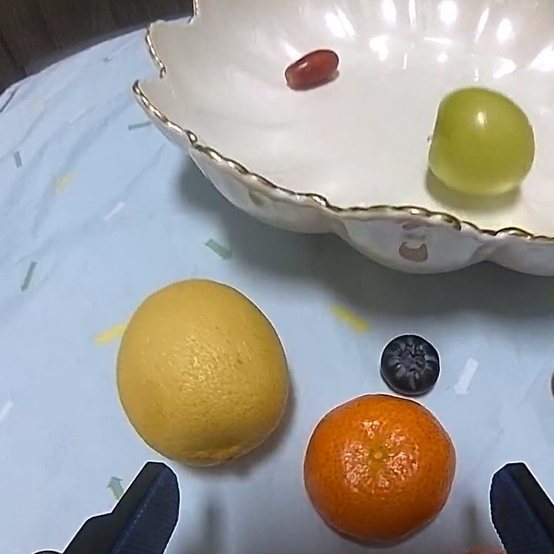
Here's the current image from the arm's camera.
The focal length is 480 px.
1. If the robot clears objects from right to left in the image, which does it pick first, the green fruit at (482,141) or the red fruit at (311,69)? Format: JSON
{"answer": "the green fruit"}
2. If the image were cropped to keep only x < width / 2, would the tangerine at (379,467) be cut out? Format: JSON
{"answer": "yes"}
3. If a detector's box slid from the tangerine at (379,467) onto the green fruit at (482,141) by mistake, did it slide left or right? Format: JSON
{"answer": "right"}
4. Viewing this photo on a small screen that starts at the top and scrolls down, which of the red fruit at (311,69) or the yellow citrus comes into view first? Format: JSON
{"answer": "the red fruit"}
5. Moving straight at a fixed speed, which of the red fruit at (311,69) or the yellow citrus would take the camera more seconds to touch? Format: JSON
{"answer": "the red fruit"}
6. Suppose a depth sensor's output is colored so far things are bright and near things are dark. Which of the red fruit at (311,69) or the tangerine at (379,467) shows up brighter? Format: JSON
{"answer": "the red fruit"}
